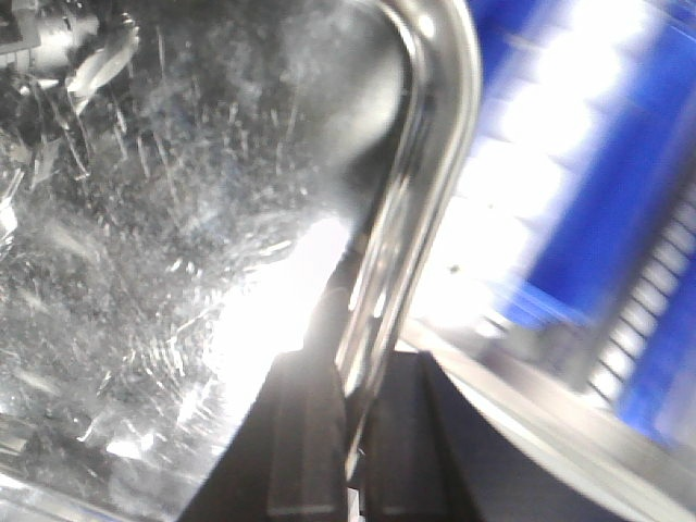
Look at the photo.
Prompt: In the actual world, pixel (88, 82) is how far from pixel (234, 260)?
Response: 6.4 cm

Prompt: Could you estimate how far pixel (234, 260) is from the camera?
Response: 16.3 cm

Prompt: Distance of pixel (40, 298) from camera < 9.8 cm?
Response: no

